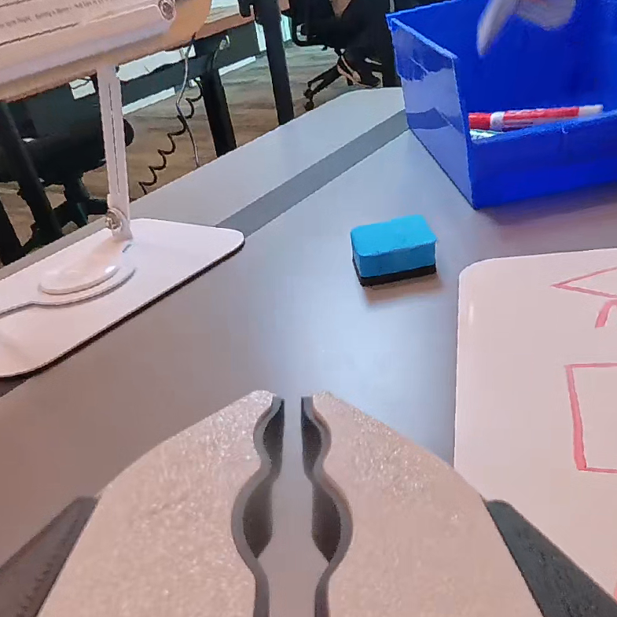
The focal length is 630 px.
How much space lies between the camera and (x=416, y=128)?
0.682 m

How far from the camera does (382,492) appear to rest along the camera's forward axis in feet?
0.307

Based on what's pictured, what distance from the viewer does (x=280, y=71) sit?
3.178 ft

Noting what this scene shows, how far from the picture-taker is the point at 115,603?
7.2 centimetres

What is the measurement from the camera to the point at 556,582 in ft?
0.250
